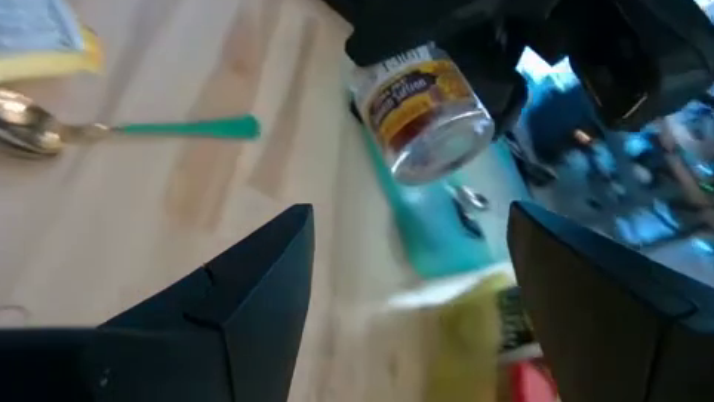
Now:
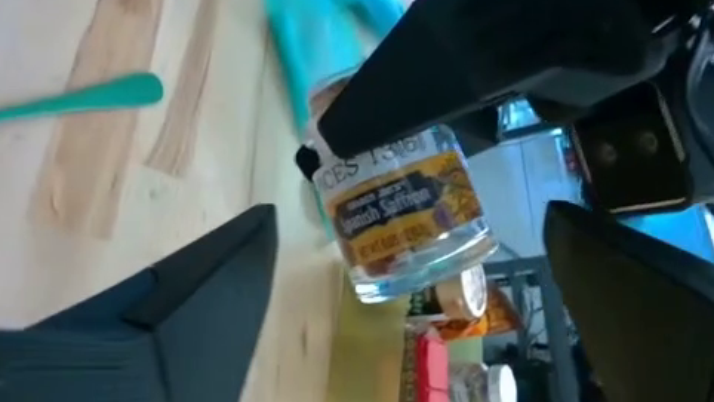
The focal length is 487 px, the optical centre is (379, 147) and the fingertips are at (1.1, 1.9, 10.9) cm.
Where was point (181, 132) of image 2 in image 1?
[276, 165]
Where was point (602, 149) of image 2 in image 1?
[601, 72]
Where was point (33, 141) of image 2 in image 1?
[165, 154]
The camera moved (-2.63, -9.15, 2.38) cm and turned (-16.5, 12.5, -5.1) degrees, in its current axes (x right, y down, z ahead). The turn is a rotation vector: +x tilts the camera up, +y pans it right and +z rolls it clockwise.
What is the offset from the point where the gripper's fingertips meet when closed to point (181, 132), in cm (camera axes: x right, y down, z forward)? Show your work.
In image 1: (276, 165)
Lens distortion: small
Without the rotation = (276, 165) rotated by (16.5, -12.5, 5.1) degrees = (156, 2)
Shift in y = 2 − 132 = -130 px
Pixels from centre = 2 − 147 = -145 px
Depth = (focal length × move down − pixels from centre × move ahead) / shift = (487 × (-9.15) − (-145) × 2.38) / (-130) = (-4456.05 − (-345.1)) / (-130) = -4110.95 / (-130) = 31.6 cm
Right of the camera = (x − centre x) × depth / focal length = (181 − 379) × 31.6 / 487 = -12.8 cm
Down from the camera = (y − centre y) × depth / focal length = (132 − 147) × 31.6 / 487 = -1.0 cm
Offset = (right, down, depth) − fingertips = (-12.8, -1.0, 31.6) − (1.1, 1.9, 10.9) = (-13.9, -2.9, 20.7) cm
If I closed now, would that point be between the fingertips? no
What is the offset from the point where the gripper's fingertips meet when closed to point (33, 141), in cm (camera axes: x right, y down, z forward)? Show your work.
In image 1: (165, 154)
Lens distortion: small
Without the rotation = (165, 154) rotated by (16.5, -12.5, 5.1) degrees = (14, -28)
Shift in y = -28 − 141 = -169 px
Pixels from centre = -28 − 147 = -175 px
Depth = (focal length × move down − pixels from centre × move ahead) / shift = (487 × (-9.15) − (-175) × 2.38) / (-169) = (-4456.05 − (-416.5)) / (-169) = -4039.55 / (-169) = 23.9 cm
Right of the camera ≈ -17.2 cm
Down from the camera ≈ -0.3 cm
Offset = (right, down, depth) − fingertips = (-17.2, -0.3, 23.9) − (1.1, 1.9, 10.9) = (-18.3, -2.2, 13.0) cm
If I closed now, would that point be between the fingertips? no
